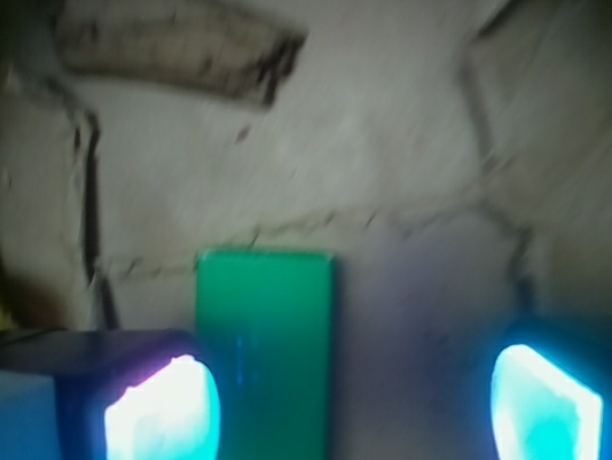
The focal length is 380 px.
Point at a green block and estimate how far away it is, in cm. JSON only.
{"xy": [265, 303], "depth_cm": 8.0}
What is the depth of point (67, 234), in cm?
9.2
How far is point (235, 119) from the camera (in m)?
0.09
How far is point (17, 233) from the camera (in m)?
0.09
